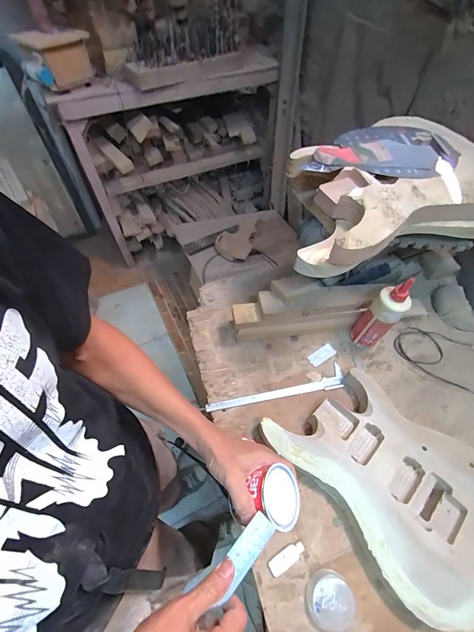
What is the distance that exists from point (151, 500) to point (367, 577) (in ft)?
1.314

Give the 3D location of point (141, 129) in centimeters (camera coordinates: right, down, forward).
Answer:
(-39.0, -76.0, 119.2)

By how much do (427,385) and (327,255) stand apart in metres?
0.464

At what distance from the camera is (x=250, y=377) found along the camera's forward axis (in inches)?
27.71

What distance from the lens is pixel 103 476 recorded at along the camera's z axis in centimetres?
32.2

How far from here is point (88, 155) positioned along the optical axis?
1.196 m

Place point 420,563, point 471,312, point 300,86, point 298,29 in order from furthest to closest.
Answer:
point 300,86 → point 298,29 → point 471,312 → point 420,563

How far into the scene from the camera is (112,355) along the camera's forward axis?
402mm

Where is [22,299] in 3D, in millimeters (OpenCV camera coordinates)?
(-182, -14, 248)

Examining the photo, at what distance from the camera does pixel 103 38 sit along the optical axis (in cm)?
103.2

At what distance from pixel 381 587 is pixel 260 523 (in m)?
0.338

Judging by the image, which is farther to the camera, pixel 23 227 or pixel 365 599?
pixel 365 599

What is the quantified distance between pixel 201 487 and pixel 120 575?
33.26 inches

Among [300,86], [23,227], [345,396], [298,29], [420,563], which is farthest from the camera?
[300,86]

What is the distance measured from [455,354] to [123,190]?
4.707ft

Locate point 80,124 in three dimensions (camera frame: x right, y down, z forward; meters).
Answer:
(-0.583, -0.714, 1.089)

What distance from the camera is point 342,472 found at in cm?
55.2

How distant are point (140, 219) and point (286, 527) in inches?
57.85

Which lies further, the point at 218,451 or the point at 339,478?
the point at 339,478

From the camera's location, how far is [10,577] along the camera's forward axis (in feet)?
0.722

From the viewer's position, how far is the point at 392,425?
60.0cm

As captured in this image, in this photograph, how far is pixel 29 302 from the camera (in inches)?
10.15

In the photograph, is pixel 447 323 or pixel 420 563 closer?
pixel 420 563
